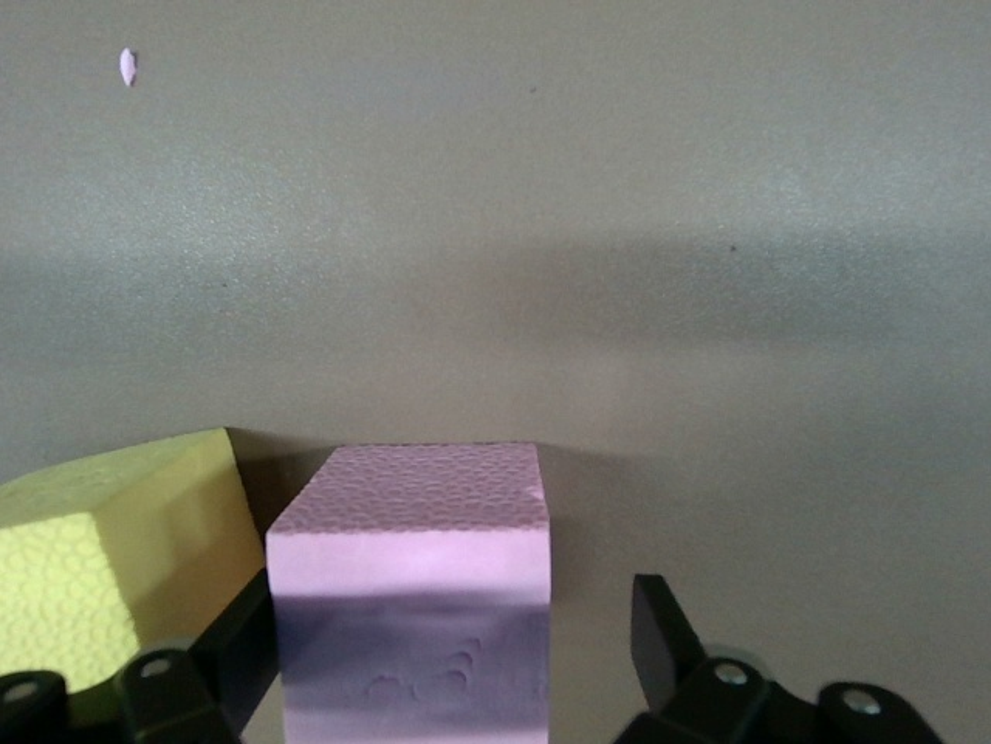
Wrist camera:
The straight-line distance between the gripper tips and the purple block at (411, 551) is 4.7 cm.
